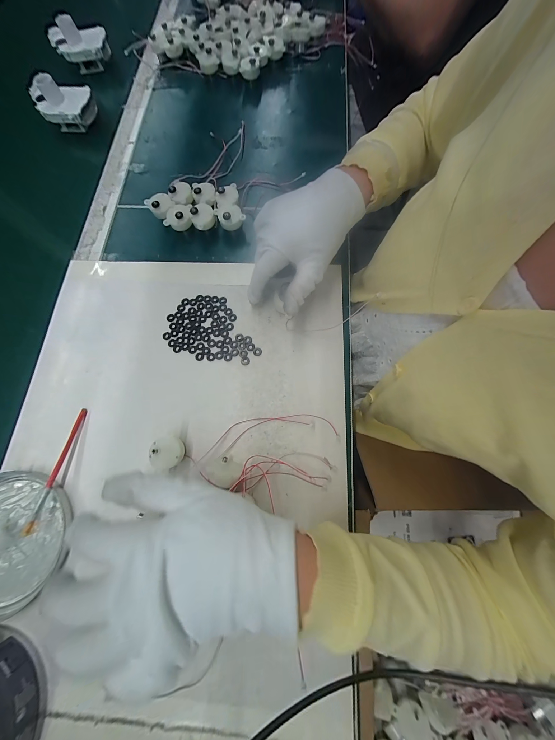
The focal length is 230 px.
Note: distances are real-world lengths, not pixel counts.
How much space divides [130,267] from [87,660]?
376mm

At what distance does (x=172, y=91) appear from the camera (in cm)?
41.5

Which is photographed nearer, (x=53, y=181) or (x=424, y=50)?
(x=424, y=50)

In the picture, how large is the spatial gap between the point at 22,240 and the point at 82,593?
37.17 inches

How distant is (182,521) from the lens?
154 mm

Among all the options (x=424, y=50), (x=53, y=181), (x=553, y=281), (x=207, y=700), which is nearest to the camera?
(x=553, y=281)

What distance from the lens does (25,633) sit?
218 millimetres

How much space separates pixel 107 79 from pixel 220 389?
2.105 feet

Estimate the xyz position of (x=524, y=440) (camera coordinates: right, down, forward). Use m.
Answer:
(0.161, 0.046, 0.153)

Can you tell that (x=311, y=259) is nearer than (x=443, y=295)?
No

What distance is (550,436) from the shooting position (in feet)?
0.465

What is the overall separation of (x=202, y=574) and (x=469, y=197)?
0.981ft

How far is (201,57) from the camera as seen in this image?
39.7 cm

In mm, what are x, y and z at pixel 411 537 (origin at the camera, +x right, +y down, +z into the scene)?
(200, 249, 350)

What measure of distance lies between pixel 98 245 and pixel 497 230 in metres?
0.448

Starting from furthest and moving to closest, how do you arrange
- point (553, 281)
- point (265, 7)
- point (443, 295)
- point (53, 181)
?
point (53, 181) → point (265, 7) → point (443, 295) → point (553, 281)

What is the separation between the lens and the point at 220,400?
27.8 cm

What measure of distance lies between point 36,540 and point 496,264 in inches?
18.59

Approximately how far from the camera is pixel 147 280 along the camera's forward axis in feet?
1.056

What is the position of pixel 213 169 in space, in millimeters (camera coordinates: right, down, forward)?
(-99, -310, 363)

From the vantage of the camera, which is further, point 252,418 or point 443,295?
point 252,418

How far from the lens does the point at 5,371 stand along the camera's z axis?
0.729 m

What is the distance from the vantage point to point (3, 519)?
24.6 centimetres
